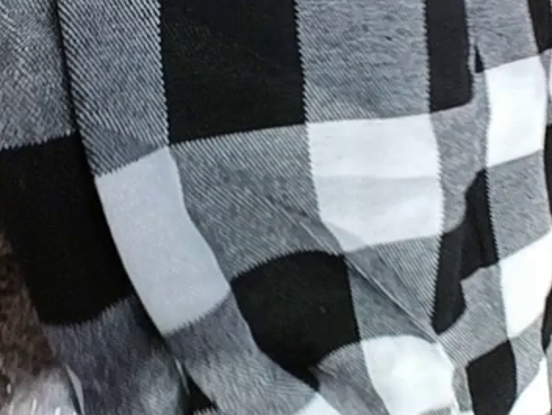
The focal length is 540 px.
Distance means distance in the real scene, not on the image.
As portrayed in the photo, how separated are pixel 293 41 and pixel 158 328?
74 mm

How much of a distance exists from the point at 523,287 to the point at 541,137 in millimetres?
65

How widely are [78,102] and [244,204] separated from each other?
0.164 ft

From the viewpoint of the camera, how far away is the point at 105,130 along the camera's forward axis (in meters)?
0.100

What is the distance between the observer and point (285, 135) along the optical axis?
134 mm

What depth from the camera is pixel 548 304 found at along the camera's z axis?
242 mm

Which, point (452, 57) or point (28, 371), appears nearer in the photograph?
point (28, 371)

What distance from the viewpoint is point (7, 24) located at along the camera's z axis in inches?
3.38

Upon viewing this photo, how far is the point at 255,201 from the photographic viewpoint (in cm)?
13.3

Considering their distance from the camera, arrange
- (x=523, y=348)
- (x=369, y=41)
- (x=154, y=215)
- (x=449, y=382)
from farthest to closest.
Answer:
(x=523, y=348) → (x=449, y=382) → (x=369, y=41) → (x=154, y=215)

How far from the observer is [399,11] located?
135 mm

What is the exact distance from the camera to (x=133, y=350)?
0.113m

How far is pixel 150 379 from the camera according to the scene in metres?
0.118

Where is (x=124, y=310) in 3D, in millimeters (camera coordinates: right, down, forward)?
(-32, 22, 110)

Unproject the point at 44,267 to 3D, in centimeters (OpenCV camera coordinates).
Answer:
(-4.4, 1.1, 9.6)

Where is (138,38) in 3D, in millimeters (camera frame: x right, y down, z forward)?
(-29, -35, 106)

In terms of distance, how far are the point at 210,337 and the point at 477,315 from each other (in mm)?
128

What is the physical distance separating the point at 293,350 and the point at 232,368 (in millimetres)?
29

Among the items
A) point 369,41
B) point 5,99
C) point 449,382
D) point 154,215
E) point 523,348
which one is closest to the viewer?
point 5,99

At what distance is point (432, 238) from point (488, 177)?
60mm

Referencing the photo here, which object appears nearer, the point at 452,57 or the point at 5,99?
the point at 5,99

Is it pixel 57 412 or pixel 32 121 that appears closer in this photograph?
pixel 32 121

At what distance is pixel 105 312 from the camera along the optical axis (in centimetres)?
10.6
